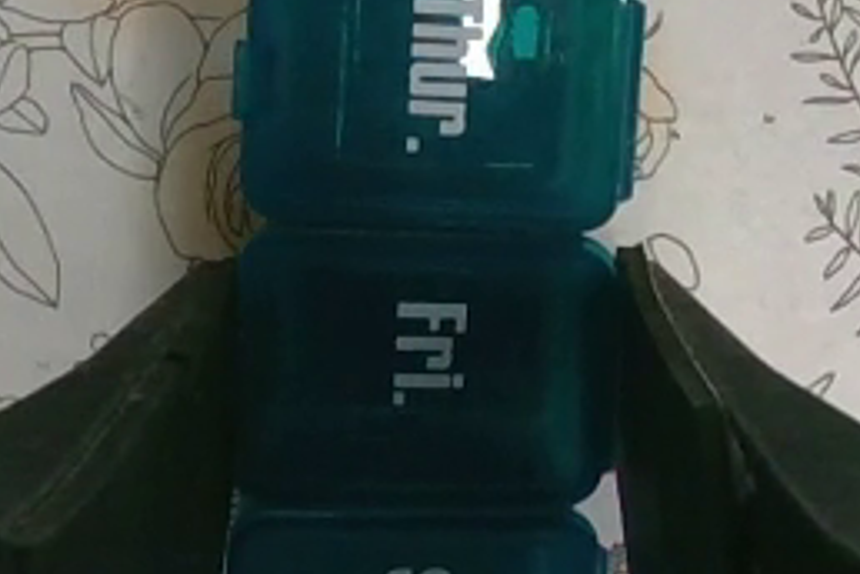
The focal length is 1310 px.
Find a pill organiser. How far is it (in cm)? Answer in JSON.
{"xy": [415, 365], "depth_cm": 13.2}
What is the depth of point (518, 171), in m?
0.132
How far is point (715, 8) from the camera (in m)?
0.156
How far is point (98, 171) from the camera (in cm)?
15.1
